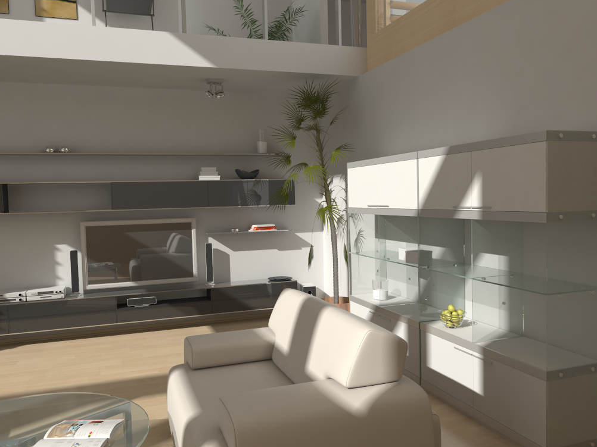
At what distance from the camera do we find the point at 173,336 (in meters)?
5.61

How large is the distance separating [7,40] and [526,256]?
4421 mm

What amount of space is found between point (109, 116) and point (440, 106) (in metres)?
3.56

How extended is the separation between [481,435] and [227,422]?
5.74ft

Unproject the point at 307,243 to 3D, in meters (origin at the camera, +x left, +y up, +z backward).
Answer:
(-0.11, -0.25, -6.60)

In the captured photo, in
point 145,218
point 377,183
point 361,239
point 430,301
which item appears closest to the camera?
point 430,301

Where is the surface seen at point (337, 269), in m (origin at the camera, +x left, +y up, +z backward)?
(-0.42, -0.50, -5.72)

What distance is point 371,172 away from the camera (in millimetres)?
4518

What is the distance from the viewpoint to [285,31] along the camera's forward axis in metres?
7.37

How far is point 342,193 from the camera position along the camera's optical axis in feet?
19.9

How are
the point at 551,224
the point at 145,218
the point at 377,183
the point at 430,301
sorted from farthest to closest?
the point at 145,218
the point at 377,183
the point at 430,301
the point at 551,224

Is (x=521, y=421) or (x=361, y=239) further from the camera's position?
(x=361, y=239)

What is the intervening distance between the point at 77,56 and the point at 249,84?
6.06 feet

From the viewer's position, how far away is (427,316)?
12.8 feet

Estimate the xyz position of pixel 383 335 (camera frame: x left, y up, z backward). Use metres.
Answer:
(-0.39, -0.51, -2.41)

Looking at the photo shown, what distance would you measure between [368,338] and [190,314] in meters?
3.81

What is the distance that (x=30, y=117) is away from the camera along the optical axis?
5.51 m

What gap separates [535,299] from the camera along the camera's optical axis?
3.34 metres

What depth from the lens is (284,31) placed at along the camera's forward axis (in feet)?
24.1

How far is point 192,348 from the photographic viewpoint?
124 inches

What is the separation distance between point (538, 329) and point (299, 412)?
1900mm

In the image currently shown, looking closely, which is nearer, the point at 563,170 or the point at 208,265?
the point at 563,170

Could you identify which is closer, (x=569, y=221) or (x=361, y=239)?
(x=569, y=221)
